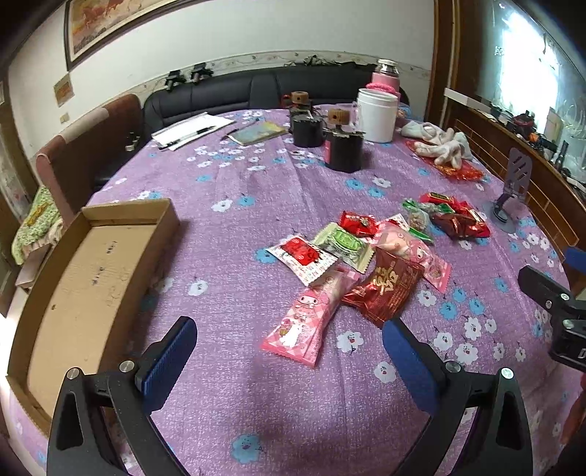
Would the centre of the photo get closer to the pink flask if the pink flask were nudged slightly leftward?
yes

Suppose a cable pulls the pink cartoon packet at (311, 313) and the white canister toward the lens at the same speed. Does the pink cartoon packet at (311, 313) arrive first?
yes

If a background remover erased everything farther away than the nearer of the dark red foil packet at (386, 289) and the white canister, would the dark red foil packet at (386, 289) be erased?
no

